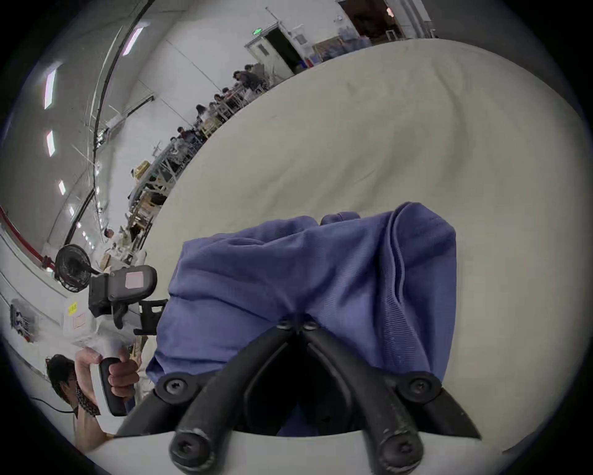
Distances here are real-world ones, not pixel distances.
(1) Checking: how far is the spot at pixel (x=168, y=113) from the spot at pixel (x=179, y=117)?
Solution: around 0.65m
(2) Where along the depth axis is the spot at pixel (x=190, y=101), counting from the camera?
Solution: around 5.09m
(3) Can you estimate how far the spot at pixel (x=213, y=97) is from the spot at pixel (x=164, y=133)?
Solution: around 3.51m
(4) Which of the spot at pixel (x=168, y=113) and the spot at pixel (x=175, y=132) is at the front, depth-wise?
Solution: the spot at pixel (x=168, y=113)
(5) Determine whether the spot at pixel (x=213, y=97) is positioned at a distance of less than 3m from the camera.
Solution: no
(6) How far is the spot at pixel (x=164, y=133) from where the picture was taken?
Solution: around 6.22m
